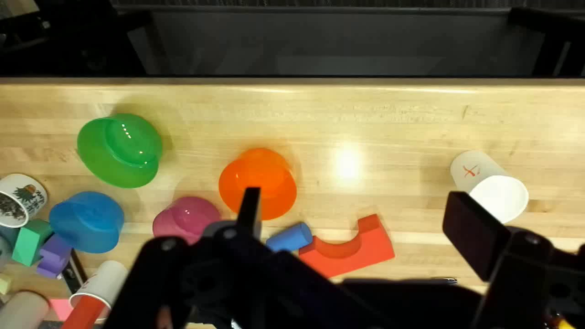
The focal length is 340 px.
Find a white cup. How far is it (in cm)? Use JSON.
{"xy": [475, 169], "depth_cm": 45.2}
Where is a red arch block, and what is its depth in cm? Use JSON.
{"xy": [360, 251], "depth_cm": 56.6}
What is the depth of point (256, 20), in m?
1.335
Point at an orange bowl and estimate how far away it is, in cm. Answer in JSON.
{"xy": [260, 178], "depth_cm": 54.2}
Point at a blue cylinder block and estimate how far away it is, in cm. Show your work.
Pixel: (289, 237)
Endpoints: (284, 229), (295, 250)
Span in pixels = √((295 − 284)² + (250 − 229)²) = 24 px
Actual span ≈ 4.0 cm
Distance from the camera = focal length × actual span ÷ span in pixels = 340 × 4.0 ÷ 24 = 56.7 cm
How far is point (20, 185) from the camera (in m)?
0.564
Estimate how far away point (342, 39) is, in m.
1.350
